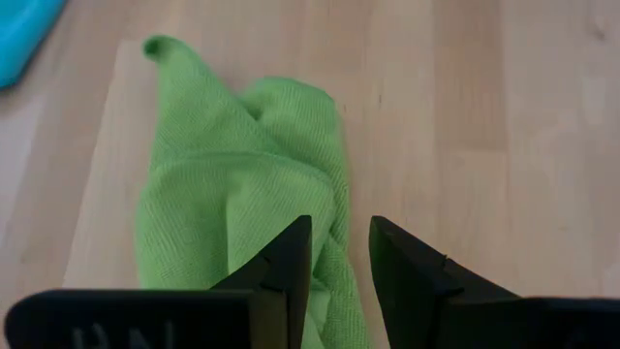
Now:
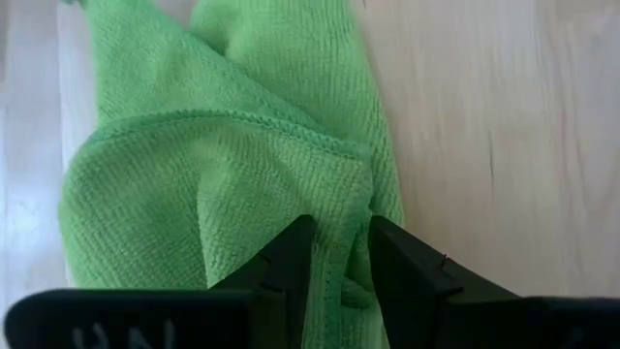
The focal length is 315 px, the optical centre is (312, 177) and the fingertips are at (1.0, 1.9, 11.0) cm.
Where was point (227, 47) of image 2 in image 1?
[260, 116]
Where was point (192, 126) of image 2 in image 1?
[231, 160]
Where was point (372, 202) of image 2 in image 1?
[331, 228]
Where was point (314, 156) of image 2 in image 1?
[309, 184]
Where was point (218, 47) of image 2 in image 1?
[254, 115]
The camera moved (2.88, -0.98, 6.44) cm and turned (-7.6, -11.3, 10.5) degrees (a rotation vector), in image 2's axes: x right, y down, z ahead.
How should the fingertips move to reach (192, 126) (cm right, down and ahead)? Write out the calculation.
Match in image 1: (231, 160)
Lens distortion: small
Corrected for the turn = (231, 160) rotated by (7.6, 11.3, -10.5) degrees = (288, 128)
Parallax in x = 288 − 192 = 96 px
Pixels from centre = 288 − 312 = -24 px
Depth = (focal length × move right − pixels from centre × move ahead) ÷ parallax = (315 × 2.88 − (-24) × 6.44) ÷ 96 = (907.2 − (-154.56)) ÷ 96 = 1061.76 ÷ 96 = 11.1 cm
Right of the camera = (x − centre x) × depth ÷ focal length = (192 − 312) × 11.1 ÷ 315 = -4.2 cm
Down from the camera = (y − centre y) × depth ÷ focal length = (126 − 177) × 11.1 ÷ 315 = -1.8 cm
From the fingertips = (right, down, depth) − fingertips = (-4.2, -1.8, 11.1) − (1.0, 1.9, 11.0) = (-5.2, -3.7, 0.1) cm
Between the fingers? no
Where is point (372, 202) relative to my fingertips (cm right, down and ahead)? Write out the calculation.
Match in image 1: (331, 228)
Lens distortion: small
Corrected for the turn = (331, 228) rotated by (7.6, 11.3, -10.5) degrees = (400, 177)
Parallax in x = 400 − 372 = 28 px
Pixels from centre = 400 − 312 = 88 px
Depth = (focal length × move right − pixels from centre × move ahead) ÷ parallax = (315 × 2.88 − 88 × 6.44) ÷ 28 = (907.2 − 566.72) ÷ 28 = 340.48 ÷ 28 = 12.2 cm
Right of the camera = (x − centre x) × depth ÷ focal length = (372 − 312) × 12.2 ÷ 315 = 2.3 cm
Down from the camera = (y − centre y) × depth ÷ focal length = (202 − 177) × 12.2 ÷ 315 = 1.0 cm
From the fingertips = (right, down, depth) − fingertips = (2.3, 1.0, 12.2) − (1.0, 1.9, 11.0) = (1.3, -0.9, 1.2) cm
Between the fingers? maybe
